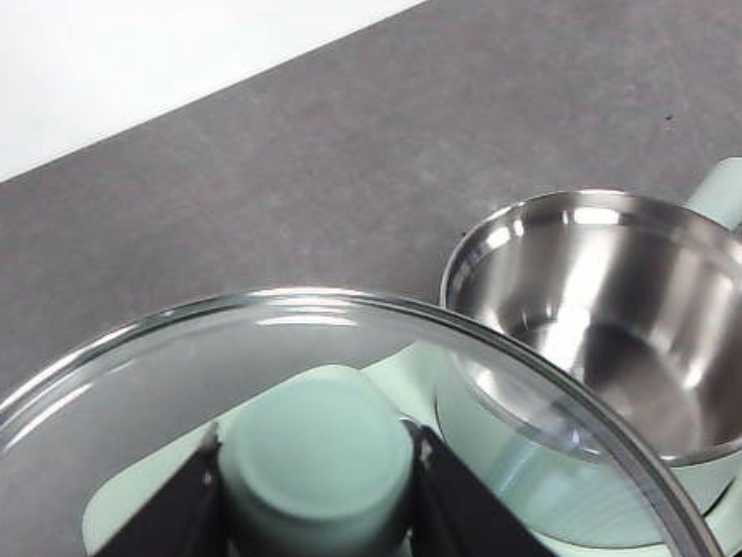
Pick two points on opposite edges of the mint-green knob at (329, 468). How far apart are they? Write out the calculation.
Physical size ≈ 2.6 cm
Opposite edges: (221, 468), (409, 468)
Size in the image = 409 - 221 = 188 px
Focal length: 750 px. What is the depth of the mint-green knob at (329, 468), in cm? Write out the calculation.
Distance = focal length · physical size / size in the image = 750 · 2.6 / 188 = 10.4 cm
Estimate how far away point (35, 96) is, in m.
0.622
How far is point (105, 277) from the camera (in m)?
0.577
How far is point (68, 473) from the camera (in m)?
0.165
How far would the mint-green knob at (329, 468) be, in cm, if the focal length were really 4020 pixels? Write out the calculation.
Distance = focal length · physical size / size in the image = 4020 · 2.6 / 188 = 55.6 cm
